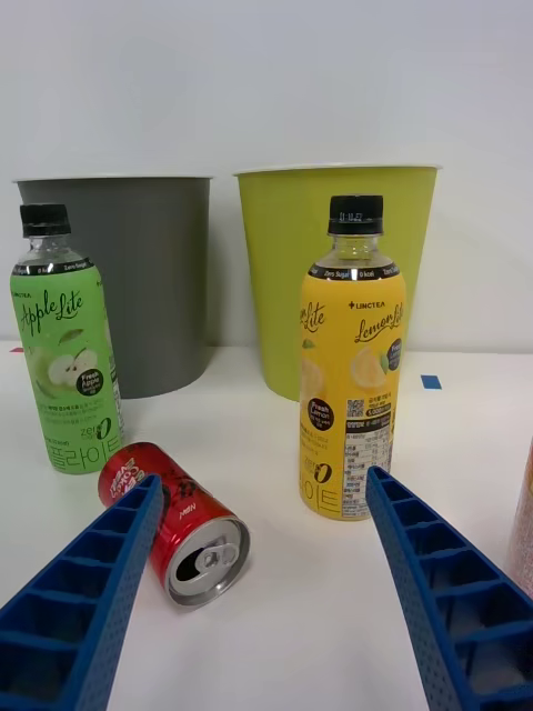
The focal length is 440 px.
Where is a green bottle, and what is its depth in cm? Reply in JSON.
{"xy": [60, 309], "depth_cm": 29.1}
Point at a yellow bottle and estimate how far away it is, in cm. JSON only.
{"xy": [352, 312], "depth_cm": 24.1}
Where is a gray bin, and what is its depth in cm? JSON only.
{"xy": [150, 252], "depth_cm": 42.6}
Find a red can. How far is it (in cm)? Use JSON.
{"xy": [194, 547], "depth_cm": 22.6}
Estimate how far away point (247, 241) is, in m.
0.45
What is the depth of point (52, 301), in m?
0.29
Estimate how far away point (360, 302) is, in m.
0.24
